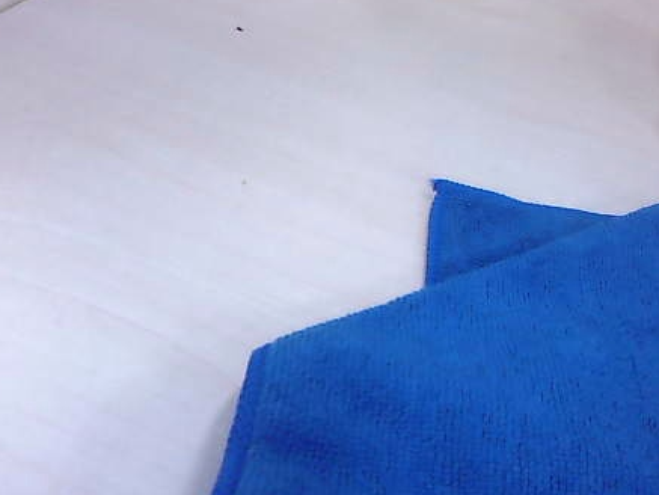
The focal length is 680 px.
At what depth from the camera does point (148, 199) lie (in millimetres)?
265

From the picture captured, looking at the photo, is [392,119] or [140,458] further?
[392,119]

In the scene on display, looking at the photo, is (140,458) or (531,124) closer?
(140,458)

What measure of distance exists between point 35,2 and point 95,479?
0.268m

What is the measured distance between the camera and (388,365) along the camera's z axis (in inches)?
7.63

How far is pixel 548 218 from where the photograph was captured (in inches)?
10.59

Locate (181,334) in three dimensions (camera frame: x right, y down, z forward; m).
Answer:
(-0.046, 0.028, 0.221)

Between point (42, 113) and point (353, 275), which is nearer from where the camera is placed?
point (353, 275)

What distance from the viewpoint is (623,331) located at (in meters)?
0.219

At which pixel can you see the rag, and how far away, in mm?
(554, 444), 181 mm

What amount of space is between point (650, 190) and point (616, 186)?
0.052 feet

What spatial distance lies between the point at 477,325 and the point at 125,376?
108 mm

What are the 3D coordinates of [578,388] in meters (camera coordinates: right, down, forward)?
(0.074, 0.042, 0.197)

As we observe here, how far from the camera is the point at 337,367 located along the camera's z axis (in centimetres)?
19.0

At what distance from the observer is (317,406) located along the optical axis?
0.592 ft

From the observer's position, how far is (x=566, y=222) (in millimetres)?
267

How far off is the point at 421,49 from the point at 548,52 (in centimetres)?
7.4

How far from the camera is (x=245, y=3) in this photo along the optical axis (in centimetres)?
38.4
